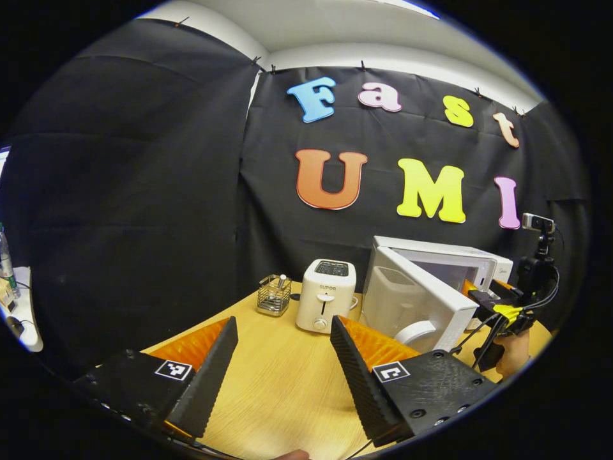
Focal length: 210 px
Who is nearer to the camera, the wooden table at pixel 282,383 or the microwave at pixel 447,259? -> wooden table
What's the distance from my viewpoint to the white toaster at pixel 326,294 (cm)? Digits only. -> 41.0
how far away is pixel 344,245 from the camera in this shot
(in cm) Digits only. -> 83.9
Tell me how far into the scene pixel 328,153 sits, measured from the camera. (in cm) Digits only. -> 85.5
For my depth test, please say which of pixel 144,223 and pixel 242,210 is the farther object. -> pixel 242,210
